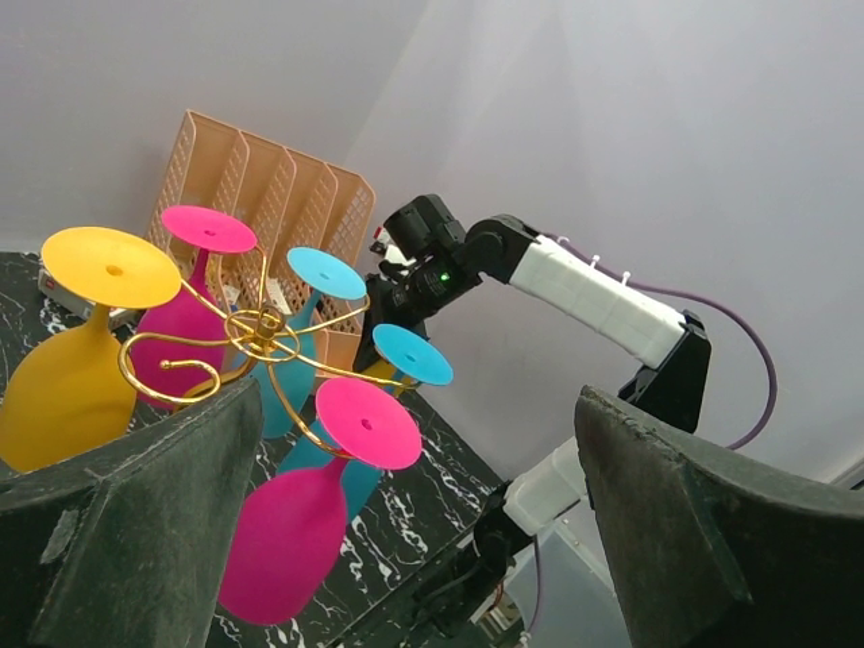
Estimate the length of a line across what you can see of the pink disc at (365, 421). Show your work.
Real span: about 7.4 cm
Endpoints: (319, 390), (419, 457)
Span in the image = sqrt((419 - 319)^2 + (457 - 390)^2) = 120 px
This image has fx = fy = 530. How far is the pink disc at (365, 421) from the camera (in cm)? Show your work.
Depth = focal length * real span / span in the image = 530 * 7.4 / 120 = 32.7 cm
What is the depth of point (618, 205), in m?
0.828
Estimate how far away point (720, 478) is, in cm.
8.0
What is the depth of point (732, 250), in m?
0.747
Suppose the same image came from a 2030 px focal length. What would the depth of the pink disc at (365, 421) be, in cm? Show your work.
Depth = focal length * real span / span in the image = 2030 * 7.4 / 120 = 125.2 cm
